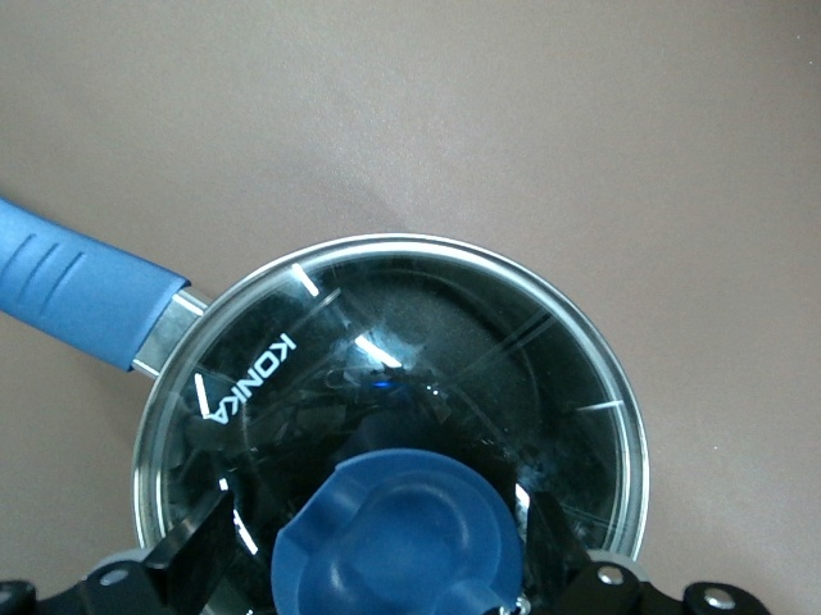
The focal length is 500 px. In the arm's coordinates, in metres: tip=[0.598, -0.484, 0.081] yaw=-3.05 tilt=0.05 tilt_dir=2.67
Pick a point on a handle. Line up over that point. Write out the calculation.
Handle: at (90, 294)
Where the gripper would land: (383, 500)
Error right in the image ≈ -0.094 m
Error up in the image ≈ 0.070 m
Image right, in the arm's axes = (cos(yaw), sin(yaw)) = (cos(-3.05), sin(-3.05)) = (-0.996, -0.091)
Image up, in the arm's axes = (-sin(yaw), cos(yaw)) = (0.091, -0.996)
Move = error right × image right + error up × image up = -0.094 × (-0.996, -0.091) + 0.070 × (0.091, -0.996) = (0.100, -0.061) m
Target = tip + move = (0.598, -0.484) + (0.100, -0.061) = (0.698, -0.545) m
Length of the move = √(0.100² + (-0.061)²) = 0.117 m
Lined up to begin with (within 0.02 m)? 0.117 ≥ 0.02, so no
